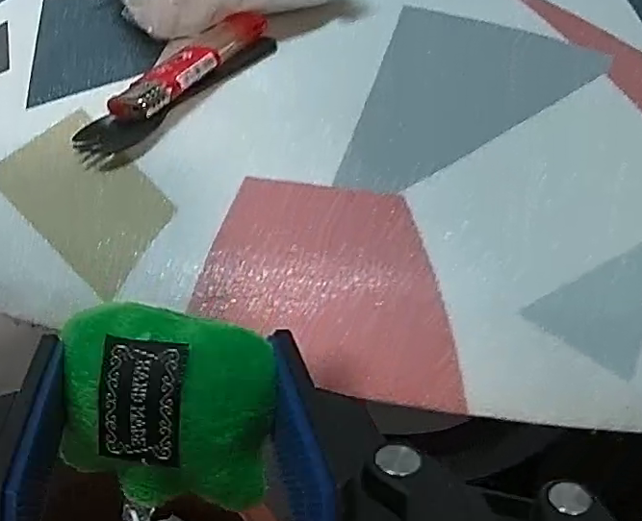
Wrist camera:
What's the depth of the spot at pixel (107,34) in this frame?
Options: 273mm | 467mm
273mm

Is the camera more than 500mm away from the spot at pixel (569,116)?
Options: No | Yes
No

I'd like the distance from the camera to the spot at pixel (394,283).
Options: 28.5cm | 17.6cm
17.6cm

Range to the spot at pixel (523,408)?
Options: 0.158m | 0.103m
0.158m

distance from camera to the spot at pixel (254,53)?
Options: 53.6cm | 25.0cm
25.0cm

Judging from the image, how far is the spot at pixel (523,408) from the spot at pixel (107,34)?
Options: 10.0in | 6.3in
10.0in

